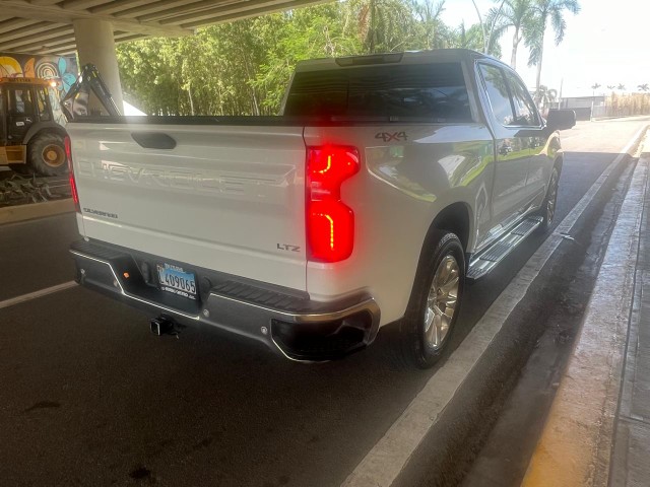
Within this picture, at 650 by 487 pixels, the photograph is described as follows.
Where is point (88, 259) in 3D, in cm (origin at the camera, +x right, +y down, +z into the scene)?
(-149, 10, 307)

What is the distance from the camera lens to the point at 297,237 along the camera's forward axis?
224 centimetres

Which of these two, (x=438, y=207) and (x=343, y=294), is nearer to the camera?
(x=343, y=294)

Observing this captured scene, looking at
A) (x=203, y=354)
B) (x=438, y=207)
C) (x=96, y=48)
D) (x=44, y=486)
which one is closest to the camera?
(x=44, y=486)

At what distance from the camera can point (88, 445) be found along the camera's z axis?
2.51 metres

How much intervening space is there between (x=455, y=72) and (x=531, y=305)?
2078 millimetres

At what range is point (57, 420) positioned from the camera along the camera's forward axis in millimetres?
2721

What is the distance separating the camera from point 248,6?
15320 millimetres

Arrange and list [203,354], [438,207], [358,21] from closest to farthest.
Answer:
[438,207] < [203,354] < [358,21]

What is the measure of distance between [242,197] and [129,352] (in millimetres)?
1795

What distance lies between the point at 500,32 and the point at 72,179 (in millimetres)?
40900

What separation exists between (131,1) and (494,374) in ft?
49.5

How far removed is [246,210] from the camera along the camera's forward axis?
2367 mm

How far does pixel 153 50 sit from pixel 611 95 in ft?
172

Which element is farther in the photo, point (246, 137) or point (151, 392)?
point (151, 392)

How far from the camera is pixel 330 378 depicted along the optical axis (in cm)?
312

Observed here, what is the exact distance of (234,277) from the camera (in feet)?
8.22

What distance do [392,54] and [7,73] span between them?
1052 inches

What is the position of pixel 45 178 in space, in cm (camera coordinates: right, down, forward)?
(-759, -178, 1320)

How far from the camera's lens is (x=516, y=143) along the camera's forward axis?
13.9 ft

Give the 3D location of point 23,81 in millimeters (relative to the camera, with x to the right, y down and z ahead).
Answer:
(-8366, -4501, 13523)

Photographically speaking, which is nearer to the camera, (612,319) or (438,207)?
(438,207)

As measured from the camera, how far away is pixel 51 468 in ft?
7.73
